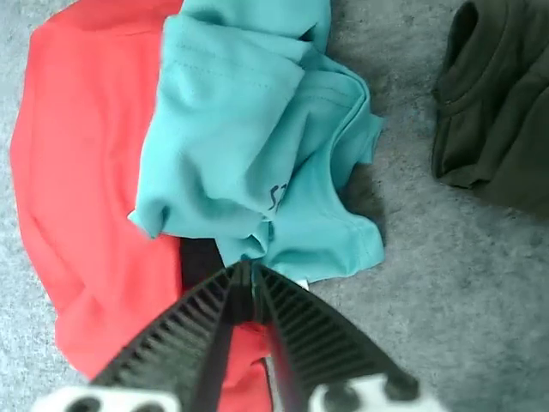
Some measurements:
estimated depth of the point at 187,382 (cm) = 7.9
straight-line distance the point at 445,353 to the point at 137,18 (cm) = 28.6
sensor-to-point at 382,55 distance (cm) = 24.4
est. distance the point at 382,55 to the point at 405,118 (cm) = 4.2
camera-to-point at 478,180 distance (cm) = 21.5
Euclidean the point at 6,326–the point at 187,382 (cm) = 31.5
